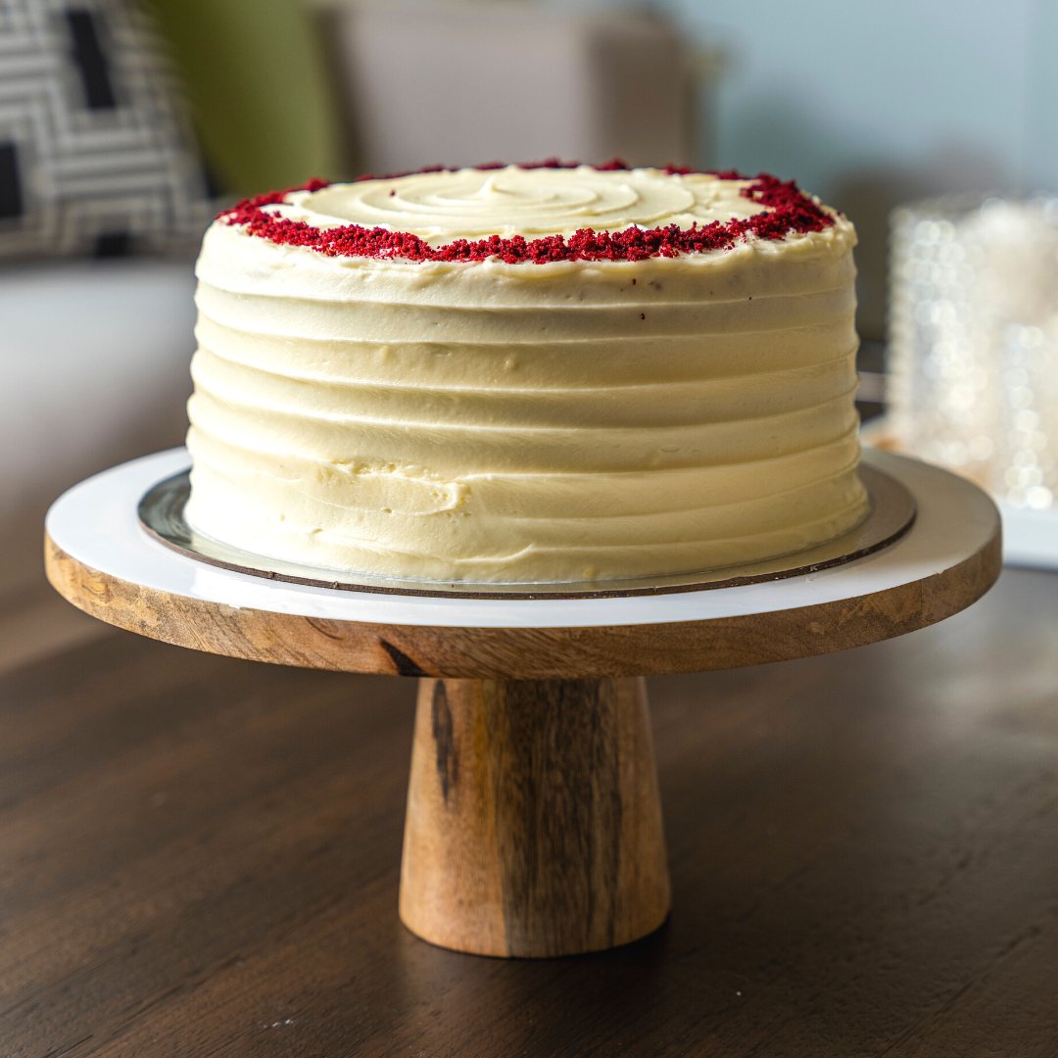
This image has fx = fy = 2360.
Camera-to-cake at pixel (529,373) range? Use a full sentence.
The image puts the cake at pixel (529,373) at a depth of 71.0 cm.

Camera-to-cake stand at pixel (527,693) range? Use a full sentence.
The image puts the cake stand at pixel (527,693) at a depth of 78.5 cm.

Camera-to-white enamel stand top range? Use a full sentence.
The image puts the white enamel stand top at a depth of 72.1 cm.

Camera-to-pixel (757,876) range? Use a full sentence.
The image puts pixel (757,876) at a depth of 82.5 cm.

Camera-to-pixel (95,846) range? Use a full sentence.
The image puts pixel (95,846) at a depth of 84.3 cm.

